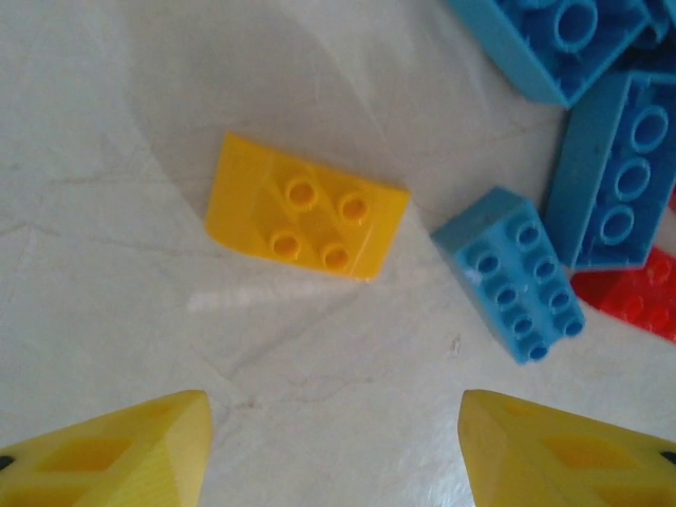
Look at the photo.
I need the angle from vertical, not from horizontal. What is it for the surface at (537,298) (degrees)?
87
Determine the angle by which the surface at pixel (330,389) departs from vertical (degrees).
90
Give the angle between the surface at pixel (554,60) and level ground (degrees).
5
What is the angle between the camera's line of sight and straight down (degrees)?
26
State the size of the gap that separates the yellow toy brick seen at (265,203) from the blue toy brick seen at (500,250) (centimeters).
2.1
